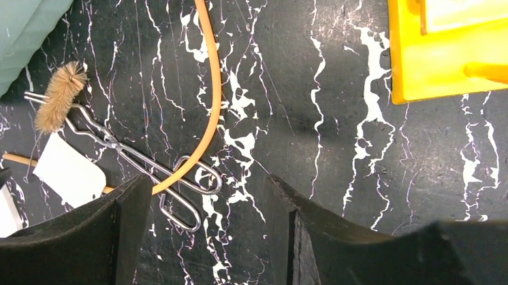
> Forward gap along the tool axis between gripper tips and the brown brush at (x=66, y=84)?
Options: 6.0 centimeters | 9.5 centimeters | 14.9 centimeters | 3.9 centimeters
14.9 centimeters
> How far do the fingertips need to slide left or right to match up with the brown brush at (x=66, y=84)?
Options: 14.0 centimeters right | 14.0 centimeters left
14.0 centimeters left
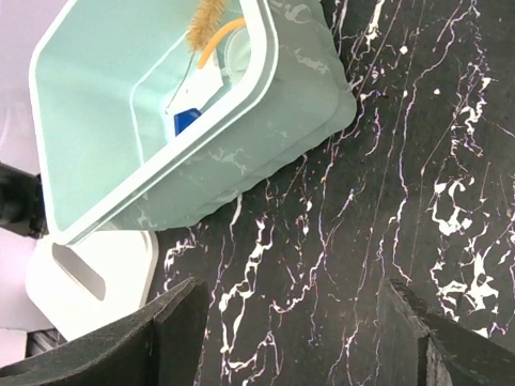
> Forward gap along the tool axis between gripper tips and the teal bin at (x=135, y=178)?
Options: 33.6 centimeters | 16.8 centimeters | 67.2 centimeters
16.8 centimeters
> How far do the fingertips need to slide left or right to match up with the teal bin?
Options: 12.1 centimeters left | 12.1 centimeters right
12.1 centimeters left
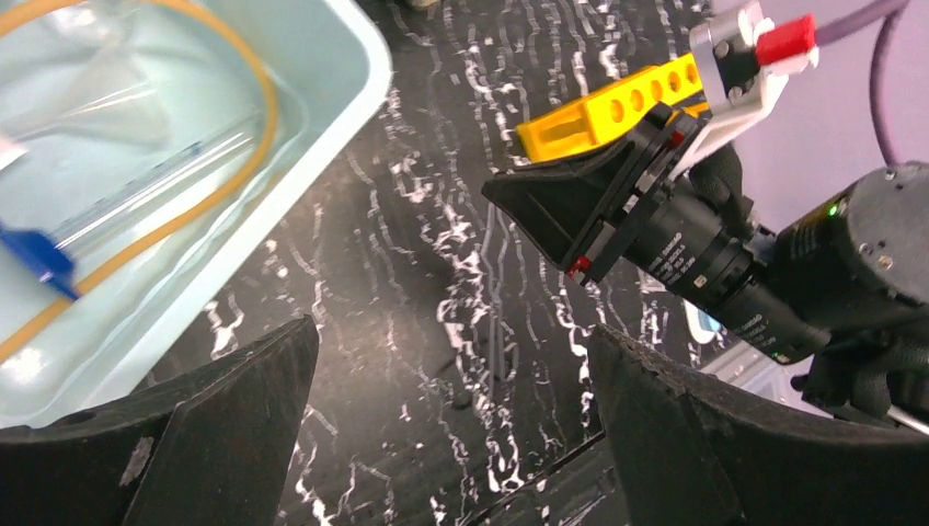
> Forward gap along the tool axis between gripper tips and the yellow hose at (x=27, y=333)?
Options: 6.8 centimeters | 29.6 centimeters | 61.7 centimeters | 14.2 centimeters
6.8 centimeters
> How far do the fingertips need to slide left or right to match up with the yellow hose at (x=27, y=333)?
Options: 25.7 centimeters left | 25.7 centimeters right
25.7 centimeters left
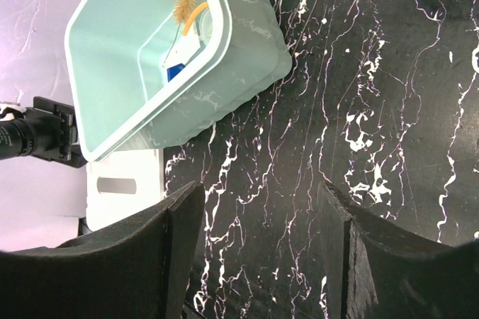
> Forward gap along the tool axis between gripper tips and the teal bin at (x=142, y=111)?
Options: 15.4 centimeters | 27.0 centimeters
15.4 centimeters
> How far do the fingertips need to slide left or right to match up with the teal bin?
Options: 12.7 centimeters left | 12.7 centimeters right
12.7 centimeters left
